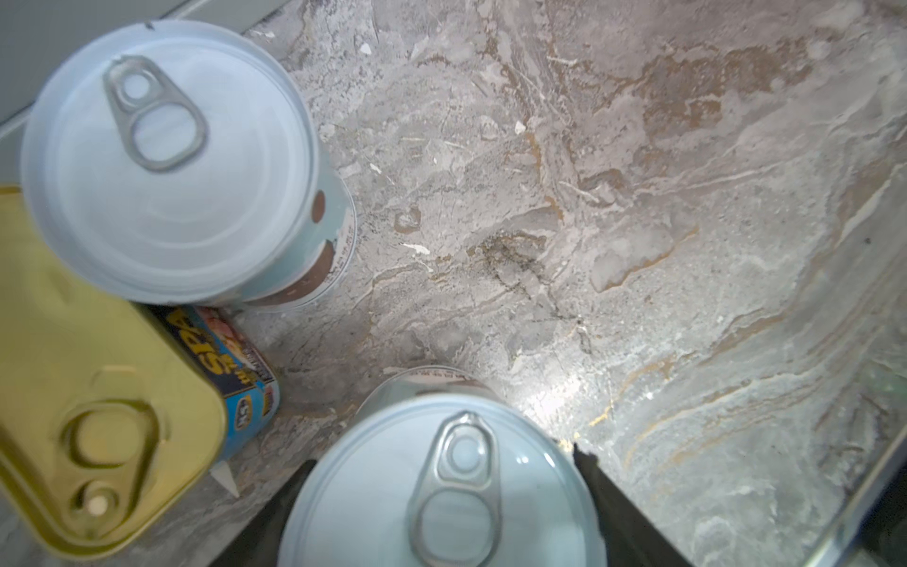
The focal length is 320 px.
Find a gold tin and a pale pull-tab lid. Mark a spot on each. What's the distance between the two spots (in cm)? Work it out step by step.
Gold tin: pixel (115, 420), depth ≈ 9.2 cm
Pale pull-tab lid: pixel (455, 502), depth ≈ 7.4 cm
Offset across the image ≈ 9.9 cm
Depth offset = 9.2 - 7.4 = 1.8 cm
Total distance = sqrt(offset across the image^2 + depth offset^2) = sqrt(9.9^2 + 1.8^2) = 10.1 cm
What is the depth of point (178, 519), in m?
0.134
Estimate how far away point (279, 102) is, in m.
0.092
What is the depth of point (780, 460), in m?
0.164
